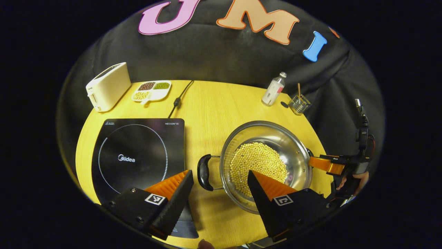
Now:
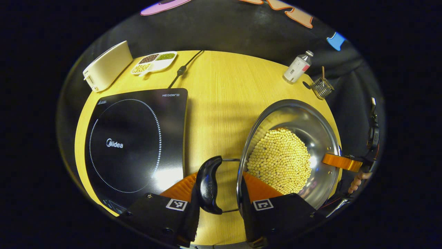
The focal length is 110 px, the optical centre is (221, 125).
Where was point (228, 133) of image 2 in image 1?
[217, 154]
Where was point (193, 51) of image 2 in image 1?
[185, 81]
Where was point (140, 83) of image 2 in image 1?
[141, 110]
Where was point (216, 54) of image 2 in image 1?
[204, 84]
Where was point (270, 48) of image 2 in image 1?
[250, 75]
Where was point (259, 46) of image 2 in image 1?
[240, 75]
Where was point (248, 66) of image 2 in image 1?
[231, 95]
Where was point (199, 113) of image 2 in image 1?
[193, 137]
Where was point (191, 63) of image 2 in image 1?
[184, 94]
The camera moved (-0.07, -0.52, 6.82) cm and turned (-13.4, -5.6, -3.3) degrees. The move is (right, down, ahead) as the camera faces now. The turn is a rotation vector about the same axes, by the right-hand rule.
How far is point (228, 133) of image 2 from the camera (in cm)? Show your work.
Same point in image 1: (217, 154)
Lens distortion: small
Without the rotation = (217, 154) rotated by (13.4, 5.6, 3.3) degrees = (227, 128)
Parallax in y = 128 - 133 = -5 px, too small to triangulate
Depth ≈ 22.0 cm
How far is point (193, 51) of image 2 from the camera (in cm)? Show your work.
Same point in image 1: (185, 81)
Lens distortion: too large to triangulate
Depth ≈ 32.8 cm
